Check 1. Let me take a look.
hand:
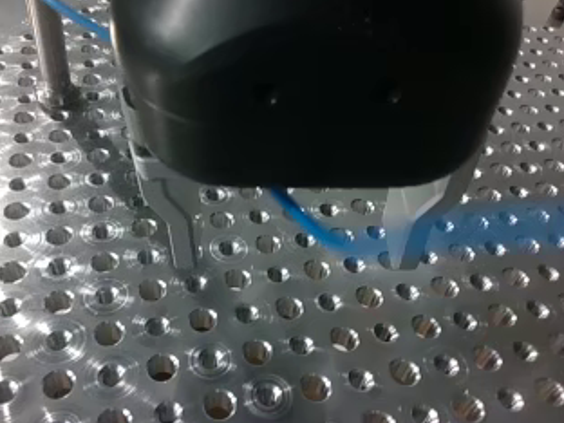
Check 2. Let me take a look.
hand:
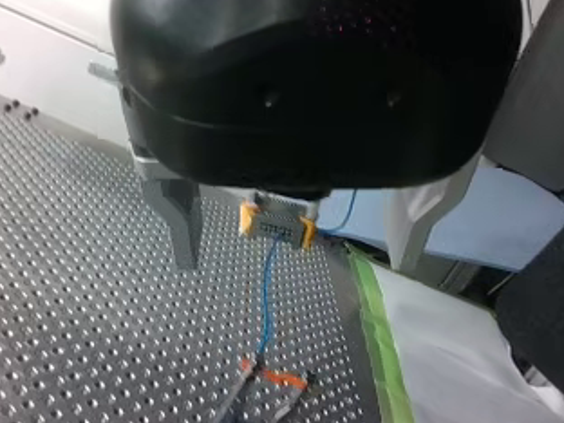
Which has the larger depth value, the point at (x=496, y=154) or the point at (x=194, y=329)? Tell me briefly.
Looks like the point at (x=496, y=154).
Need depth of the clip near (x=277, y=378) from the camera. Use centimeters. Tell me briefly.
It's 51.8 cm away.
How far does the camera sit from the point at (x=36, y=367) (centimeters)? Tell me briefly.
I'd estimate 39.8 cm.
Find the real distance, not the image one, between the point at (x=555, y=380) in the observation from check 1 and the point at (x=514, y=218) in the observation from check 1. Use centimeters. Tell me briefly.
Looks like 7.3 cm.
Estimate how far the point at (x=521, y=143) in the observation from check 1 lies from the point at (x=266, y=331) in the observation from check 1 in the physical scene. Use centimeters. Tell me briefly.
16.5 cm
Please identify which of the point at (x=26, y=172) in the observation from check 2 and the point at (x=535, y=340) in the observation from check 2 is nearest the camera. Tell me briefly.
The closer one is the point at (x=26, y=172) in the observation from check 2.
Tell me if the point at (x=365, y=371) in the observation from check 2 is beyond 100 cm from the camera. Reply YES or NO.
NO.
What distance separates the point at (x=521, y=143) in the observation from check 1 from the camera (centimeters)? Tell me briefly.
Roughly 26.5 cm from the viewpoint.
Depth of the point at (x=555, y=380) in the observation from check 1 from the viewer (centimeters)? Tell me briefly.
17.3 cm.
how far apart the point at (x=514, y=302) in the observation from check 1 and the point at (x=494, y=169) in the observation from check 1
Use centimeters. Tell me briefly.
~7.7 cm
